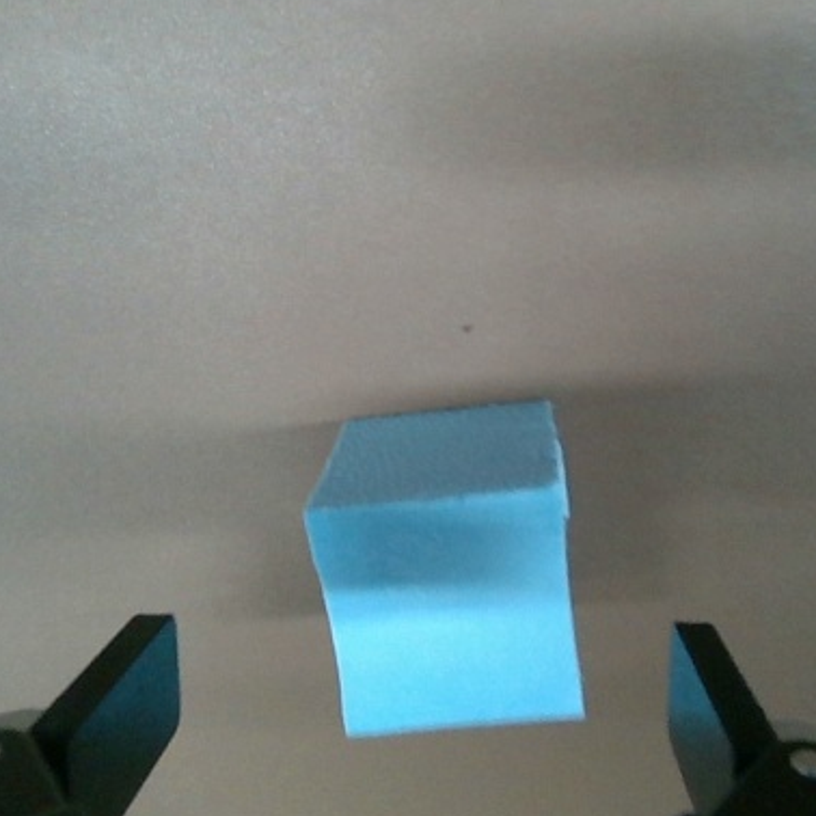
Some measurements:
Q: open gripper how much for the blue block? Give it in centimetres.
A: 5.5
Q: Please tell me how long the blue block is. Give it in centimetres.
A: 7.9
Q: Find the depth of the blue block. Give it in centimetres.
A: 18.6
